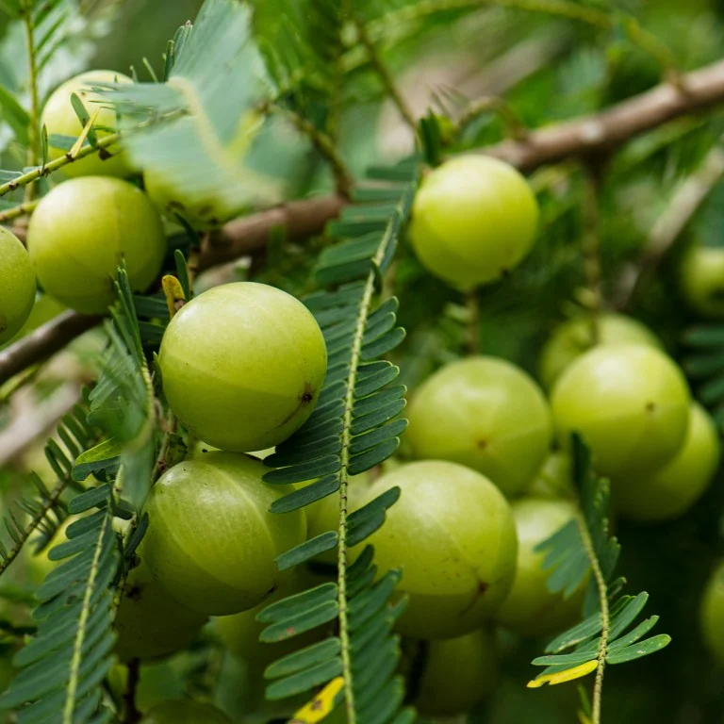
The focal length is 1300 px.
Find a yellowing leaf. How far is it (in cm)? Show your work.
Pixel: (565, 675)
Endpoints: (528, 685), (598, 665)
Span in the image = sqrt((598 - 528)^2 + (685 - 665)^2) = 73 px
Physical span: about 1.2 cm
Distance = focal length * physical span / span in the image = 1300 * 1.2 / 73 = 21.4 cm
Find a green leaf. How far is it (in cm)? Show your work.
Pixel: (639, 649)
Endpoints: (606, 661), (670, 637)
Span in the image = sqrt((670 - 606)^2 + (661 - 637)^2) = 68 px
Physical span: about 1.1 cm
Distance = focal length * physical span / span in the image = 1300 * 1.1 / 68 = 21.0 cm
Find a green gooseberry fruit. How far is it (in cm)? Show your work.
Pixel: (446, 547)
Endpoints: (431, 460), (459, 635)
Span in the image = sqrt((459 - 431)^2 + (635 - 460)^2) = 177 px
Physical span: about 3.3 cm
Distance = focal length * physical span / span in the image = 1300 * 3.3 / 177 = 24.2 cm
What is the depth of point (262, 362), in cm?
21.2
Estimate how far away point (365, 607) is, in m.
0.21
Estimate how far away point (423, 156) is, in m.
0.30
